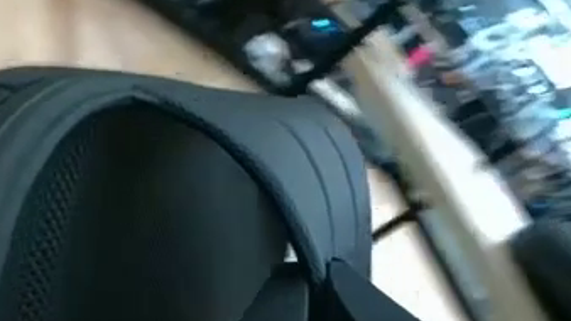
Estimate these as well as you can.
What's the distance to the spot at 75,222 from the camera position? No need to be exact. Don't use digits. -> twelve centimetres
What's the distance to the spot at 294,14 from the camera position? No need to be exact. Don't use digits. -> fifty-four centimetres
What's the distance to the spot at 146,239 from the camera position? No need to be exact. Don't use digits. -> fourteen centimetres
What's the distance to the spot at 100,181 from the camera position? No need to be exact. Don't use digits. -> twelve centimetres
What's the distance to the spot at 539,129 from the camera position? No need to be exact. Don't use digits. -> three hundred ninety-nine centimetres
